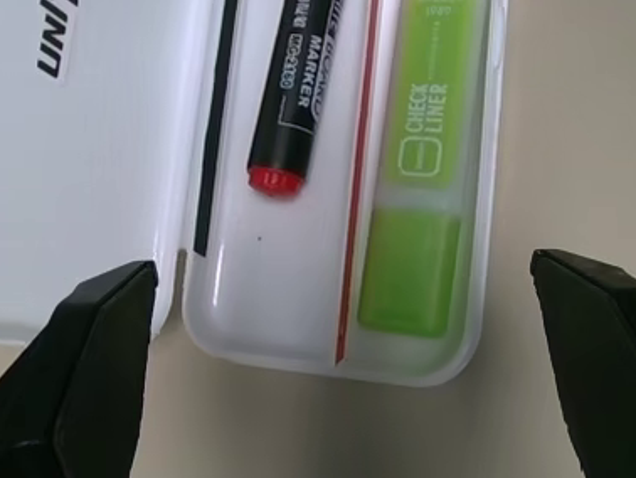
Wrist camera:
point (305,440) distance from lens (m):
0.190
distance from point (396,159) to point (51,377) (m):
0.125
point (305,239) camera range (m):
0.198
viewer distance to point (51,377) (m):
0.085
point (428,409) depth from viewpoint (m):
0.185
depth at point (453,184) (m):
0.184
